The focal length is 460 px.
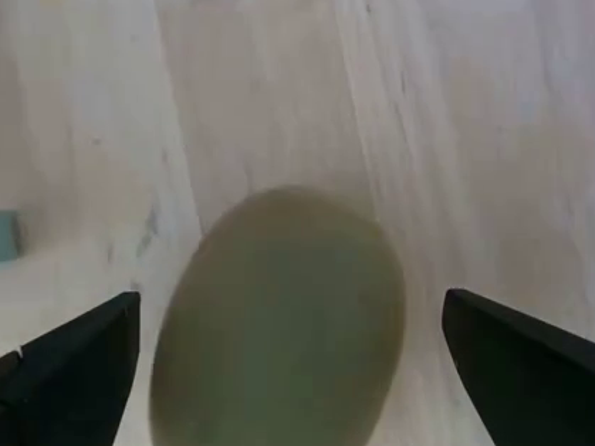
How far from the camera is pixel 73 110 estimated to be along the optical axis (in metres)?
0.13

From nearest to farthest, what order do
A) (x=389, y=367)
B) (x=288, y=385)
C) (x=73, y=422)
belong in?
(x=73, y=422) → (x=288, y=385) → (x=389, y=367)

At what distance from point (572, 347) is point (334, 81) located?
8.0 centimetres

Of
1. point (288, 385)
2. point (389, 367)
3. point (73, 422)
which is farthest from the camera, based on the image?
point (389, 367)

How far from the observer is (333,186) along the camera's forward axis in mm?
125

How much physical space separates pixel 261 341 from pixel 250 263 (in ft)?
0.06

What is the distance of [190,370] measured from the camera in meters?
0.10

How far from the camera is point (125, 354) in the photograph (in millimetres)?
91

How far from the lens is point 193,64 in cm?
12.5

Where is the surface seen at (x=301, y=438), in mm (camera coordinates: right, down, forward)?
(1, 47, 101)

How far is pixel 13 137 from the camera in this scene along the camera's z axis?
131 mm

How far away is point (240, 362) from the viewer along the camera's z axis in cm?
9.8

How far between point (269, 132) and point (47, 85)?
0.225ft

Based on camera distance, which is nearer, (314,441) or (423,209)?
(314,441)

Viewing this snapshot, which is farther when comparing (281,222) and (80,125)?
(80,125)

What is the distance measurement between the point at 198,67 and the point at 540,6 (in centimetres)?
8.7

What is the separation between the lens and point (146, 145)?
12.8 centimetres

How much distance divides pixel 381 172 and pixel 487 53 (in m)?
0.04

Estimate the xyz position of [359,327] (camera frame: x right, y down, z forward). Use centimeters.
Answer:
(1.4, 2.4, 10.9)

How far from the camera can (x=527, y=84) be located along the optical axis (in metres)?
0.12

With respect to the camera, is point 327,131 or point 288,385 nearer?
point 288,385

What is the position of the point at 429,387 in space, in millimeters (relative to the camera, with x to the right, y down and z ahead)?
(35, 44, 126)

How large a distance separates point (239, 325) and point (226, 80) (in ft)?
0.22
